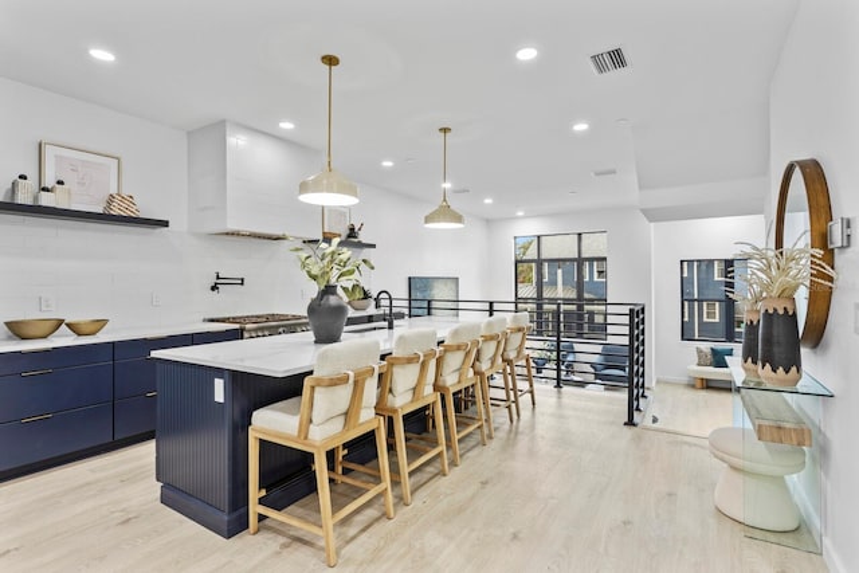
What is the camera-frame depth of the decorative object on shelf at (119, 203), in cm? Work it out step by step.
Edge pixels: (104, 207), (140, 211)
Real size across the line of sight ≈ 30.6 cm
Size in the image = sqrt((140 - 104)^2 + (211 - 207)^2) = 36 px
Focal length ≈ 460 px
Distance = focal length * real size / size in the image = 460 * 30.6 / 36 = 391.0 cm
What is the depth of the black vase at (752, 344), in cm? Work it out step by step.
Edge pixels: (752, 309), (750, 377)
Real size across the line of sight ≈ 37.1 cm
Size in the image = sqrt((752 - 750)^2 + (377 - 309)^2) = 68 px
Distance = focal length * real size / size in the image = 460 * 37.1 / 68 = 251.0 cm
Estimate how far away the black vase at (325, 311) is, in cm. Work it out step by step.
Edge pixels: (327, 284), (327, 344)
Real size across the line of sight ≈ 38.5 cm
Size in the image = 344 - 284 = 60 px
Distance = focal length * real size / size in the image = 460 * 38.5 / 60 = 295.2 cm
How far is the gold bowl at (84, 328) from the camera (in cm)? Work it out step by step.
Edge pixels: (64, 324), (109, 322)
Real size across the line of sight ≈ 33.7 cm
Size in the image = sqrt((109 - 64)^2 + (324 - 322)^2) = 45 px
Distance = focal length * real size / size in the image = 460 * 33.7 / 45 = 344.5 cm
